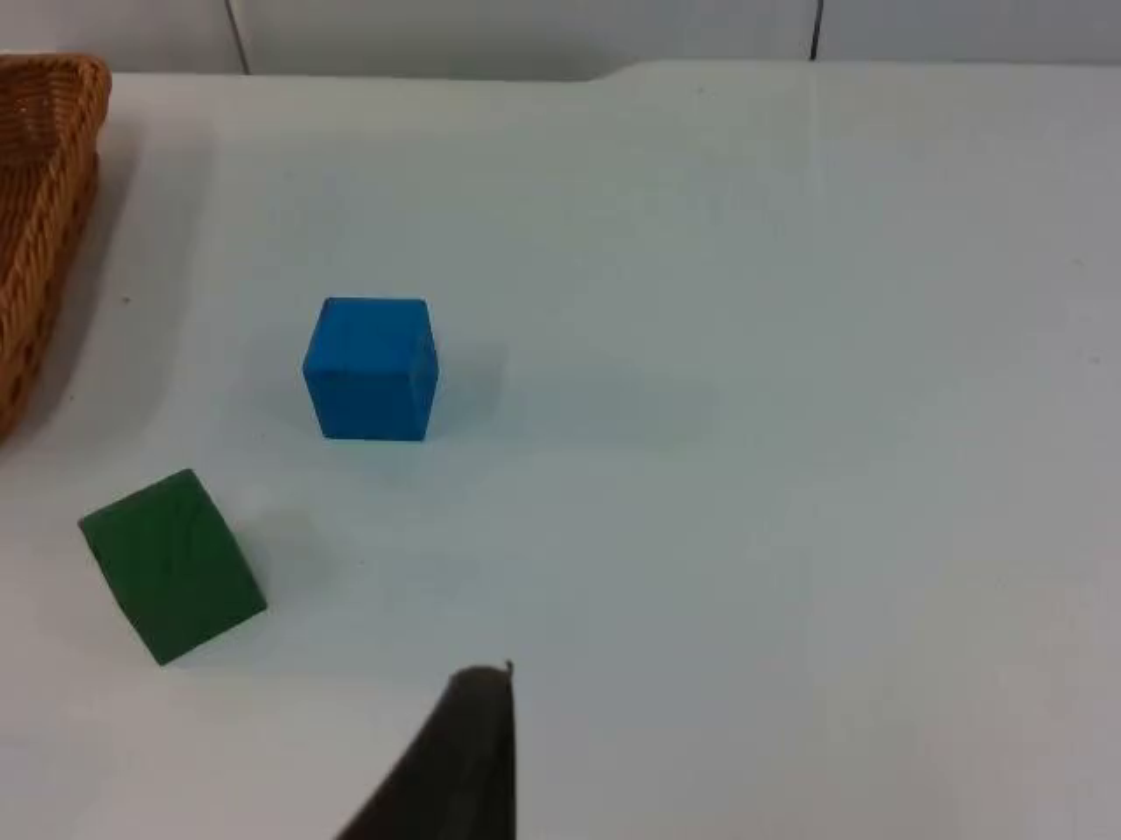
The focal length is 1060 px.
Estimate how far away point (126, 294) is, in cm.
59.7
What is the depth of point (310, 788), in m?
0.410
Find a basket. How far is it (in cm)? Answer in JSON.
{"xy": [37, 210], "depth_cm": 54.1}
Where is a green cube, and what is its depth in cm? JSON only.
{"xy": [170, 564], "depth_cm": 42.0}
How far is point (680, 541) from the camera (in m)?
0.475
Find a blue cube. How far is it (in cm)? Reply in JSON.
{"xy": [368, 370], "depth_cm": 48.2}
